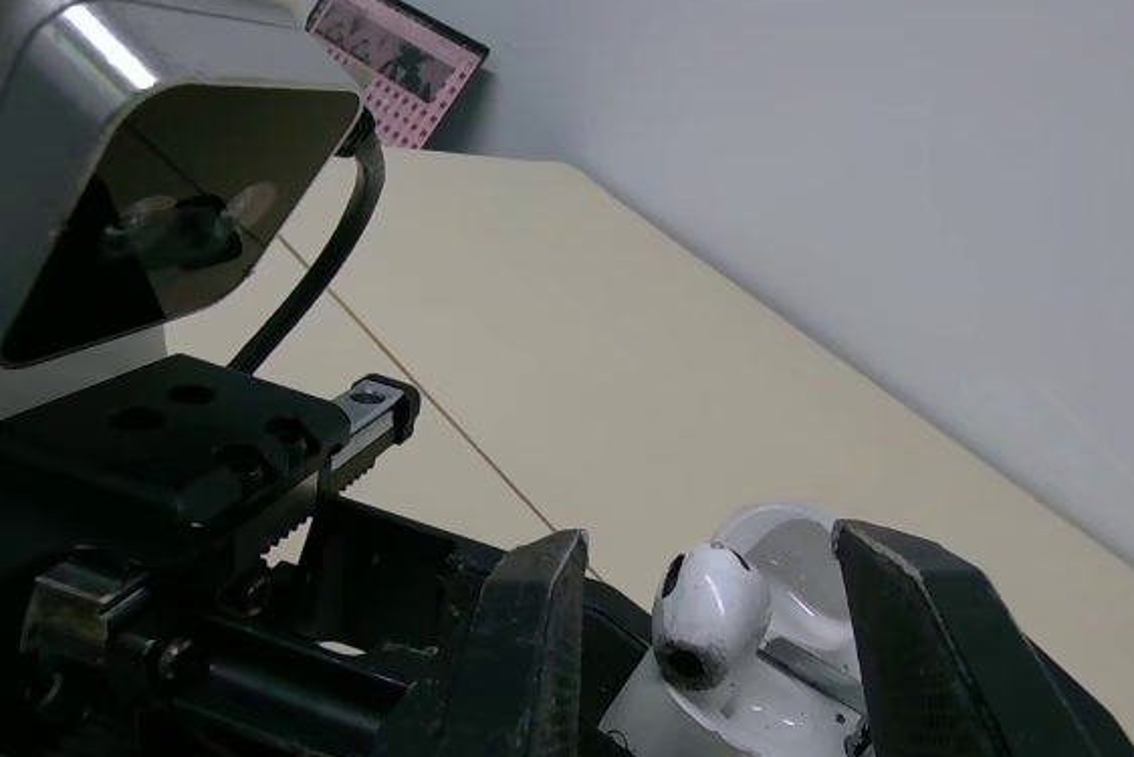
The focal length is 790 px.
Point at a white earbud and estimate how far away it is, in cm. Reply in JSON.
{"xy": [711, 616], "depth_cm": 10.0}
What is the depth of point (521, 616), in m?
0.07
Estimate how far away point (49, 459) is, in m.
0.10
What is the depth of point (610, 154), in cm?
80.7
